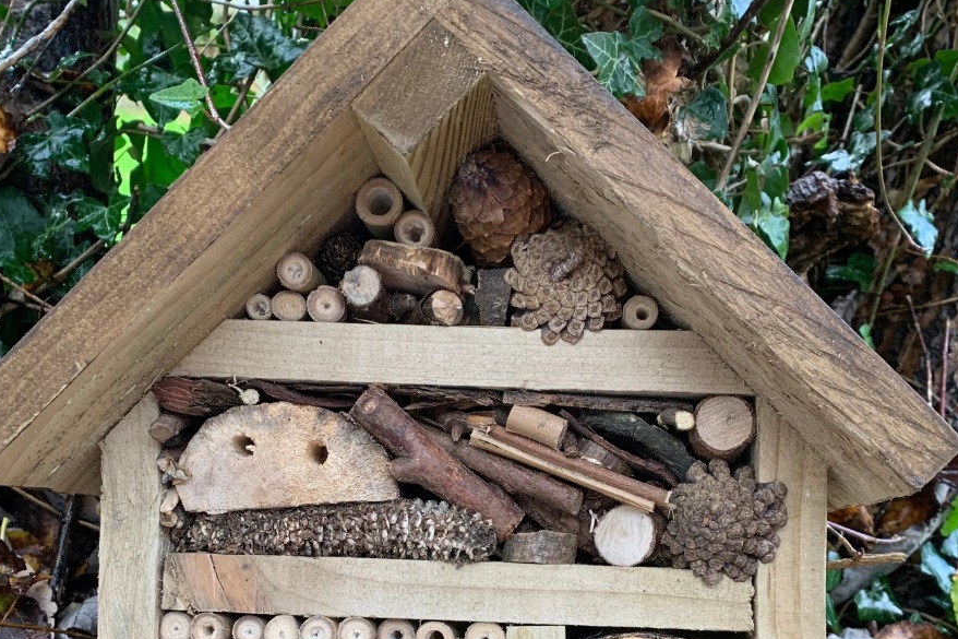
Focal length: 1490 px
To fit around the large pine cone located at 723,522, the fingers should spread 0.05 metres.
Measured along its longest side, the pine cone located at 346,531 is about 0.12 metres.
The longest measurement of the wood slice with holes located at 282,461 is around 0.08 metres.
